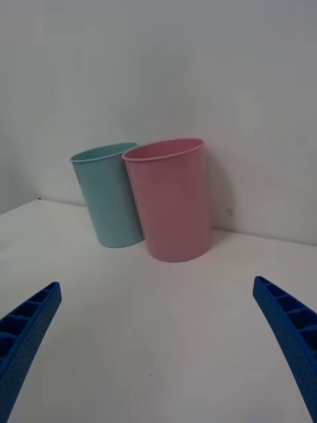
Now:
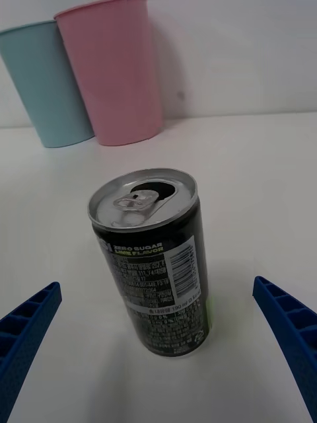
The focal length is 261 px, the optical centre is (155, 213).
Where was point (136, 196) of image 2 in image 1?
out of view
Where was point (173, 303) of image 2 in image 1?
out of view
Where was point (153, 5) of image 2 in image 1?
[210, 140]
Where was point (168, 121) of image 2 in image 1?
[215, 233]
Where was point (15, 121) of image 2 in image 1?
[77, 199]
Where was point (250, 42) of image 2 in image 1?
[301, 183]
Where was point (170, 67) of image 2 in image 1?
[221, 188]
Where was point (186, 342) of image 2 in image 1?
out of view
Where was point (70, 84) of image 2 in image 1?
[129, 199]
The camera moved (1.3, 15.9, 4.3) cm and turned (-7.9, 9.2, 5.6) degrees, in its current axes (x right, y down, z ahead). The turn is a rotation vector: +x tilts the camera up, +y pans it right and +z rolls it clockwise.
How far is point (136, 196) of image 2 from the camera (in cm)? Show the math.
Same point in image 1: out of view, so can't triangulate
Depth ≈ 12.5 cm
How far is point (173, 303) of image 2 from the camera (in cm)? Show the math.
Same point in image 1: out of view, so can't triangulate
Depth ≈ 12.7 cm
